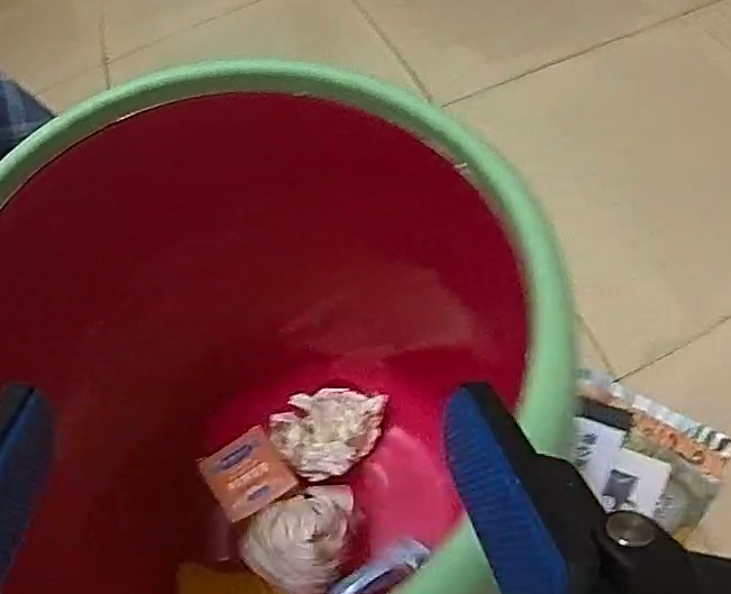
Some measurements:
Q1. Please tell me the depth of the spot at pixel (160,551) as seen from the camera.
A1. Roughly 36.2 cm

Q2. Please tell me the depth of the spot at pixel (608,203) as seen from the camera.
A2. Roughly 85.7 cm

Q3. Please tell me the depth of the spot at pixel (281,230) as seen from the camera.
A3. Roughly 32.5 cm

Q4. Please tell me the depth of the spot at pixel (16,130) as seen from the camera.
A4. Roughly 43.9 cm

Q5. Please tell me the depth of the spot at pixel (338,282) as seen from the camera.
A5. Roughly 35.4 cm

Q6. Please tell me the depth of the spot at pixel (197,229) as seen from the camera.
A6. Roughly 32.1 cm

